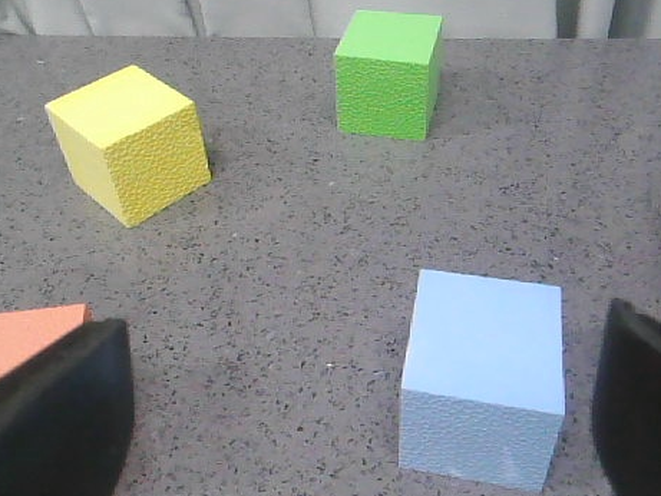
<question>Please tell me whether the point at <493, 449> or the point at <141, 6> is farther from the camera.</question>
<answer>The point at <141, 6>.</answer>
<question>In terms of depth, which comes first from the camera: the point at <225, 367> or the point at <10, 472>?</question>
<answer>The point at <10, 472>.</answer>
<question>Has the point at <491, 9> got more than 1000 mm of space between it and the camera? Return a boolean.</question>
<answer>False</answer>
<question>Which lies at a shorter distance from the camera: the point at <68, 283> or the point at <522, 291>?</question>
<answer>The point at <522, 291>.</answer>
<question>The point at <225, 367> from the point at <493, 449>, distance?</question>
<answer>135 mm.</answer>
